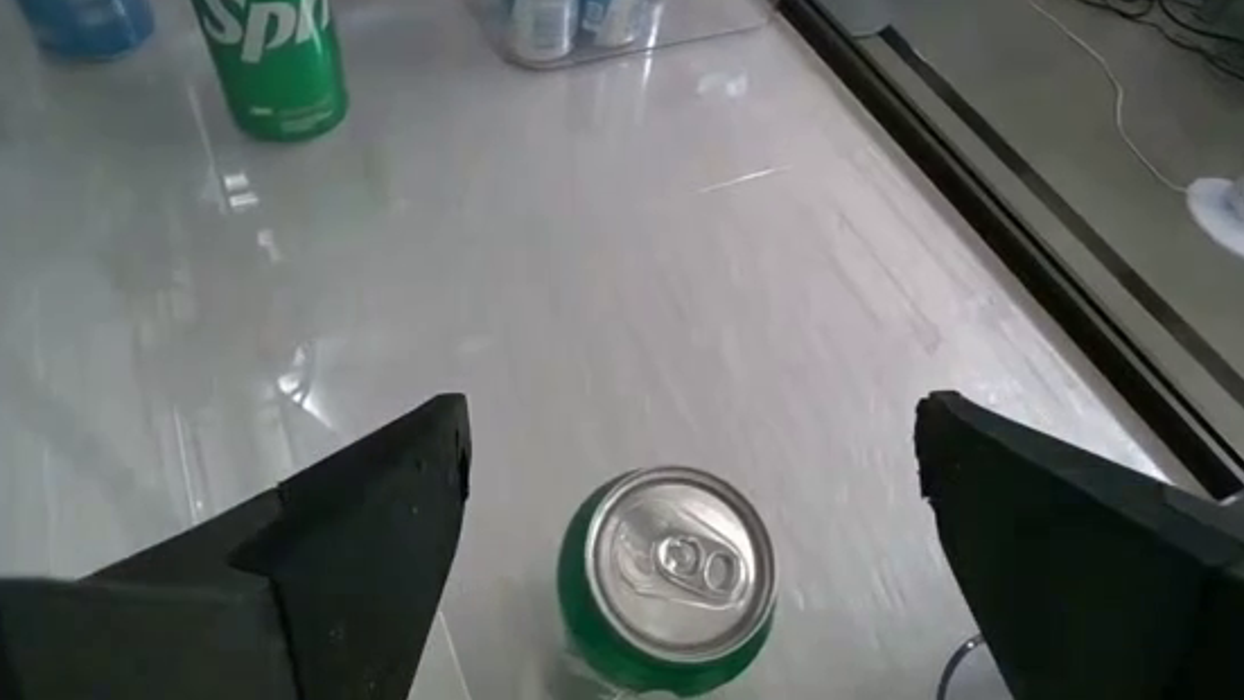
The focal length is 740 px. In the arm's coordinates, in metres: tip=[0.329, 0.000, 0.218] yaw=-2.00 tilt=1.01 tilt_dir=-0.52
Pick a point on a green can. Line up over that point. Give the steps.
Green can: at (667, 581)
Spot straight below the gripper: (613, 609)
Error right in the image ≈ 0.015 m
Error up in the image ≈ 0.008 m
Image right, in the arm's axes = (cos(yaw), sin(yaw)) = (cos(-2.00), sin(-2.00)) = (-0.416, -0.909)
Image up, in the arm's axes = (-sin(yaw), cos(yaw)) = (0.909, -0.416)
Move = error right · image right + error up · image up = 0.015 · (-0.416, -0.909) + 0.008 · (0.909, -0.416) = (0.001, -0.017) m
Target = tip + move = (0.329, 0.000) + (0.001, -0.017) = (0.330, -0.017) m
Distance to move = √(0.001² + (-0.017)²) = 0.017 m
Lined up before the move (within 0.02 m)? 0.017 < 0.02, so yes
